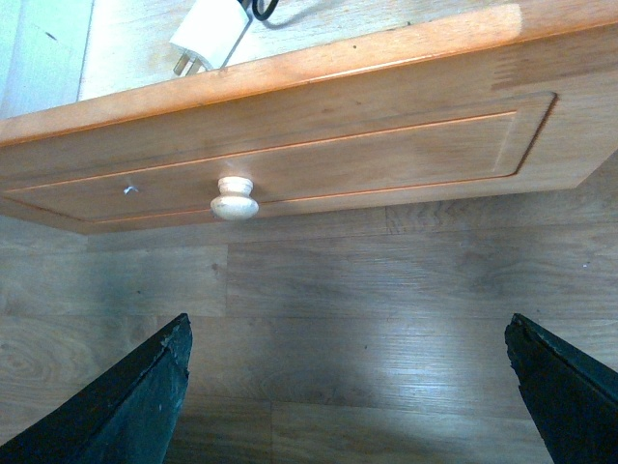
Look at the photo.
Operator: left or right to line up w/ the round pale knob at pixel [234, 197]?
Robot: Left, that's it.
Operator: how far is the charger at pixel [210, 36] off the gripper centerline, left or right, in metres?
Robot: 0.081 metres left, roughly.
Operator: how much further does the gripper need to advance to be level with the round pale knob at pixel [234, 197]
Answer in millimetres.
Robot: About 104 millimetres along the axis.
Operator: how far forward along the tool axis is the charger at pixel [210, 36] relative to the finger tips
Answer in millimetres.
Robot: I'd say 234 millimetres.
